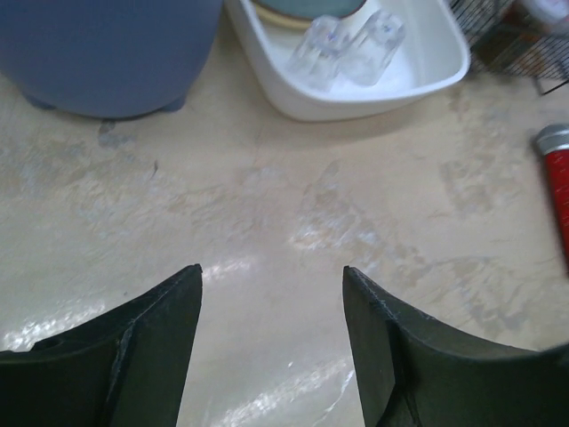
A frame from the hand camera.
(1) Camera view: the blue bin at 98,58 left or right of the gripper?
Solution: Left.
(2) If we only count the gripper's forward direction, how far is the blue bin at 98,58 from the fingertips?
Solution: About 16.2 centimetres.
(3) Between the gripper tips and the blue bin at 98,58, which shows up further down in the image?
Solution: The gripper tips.
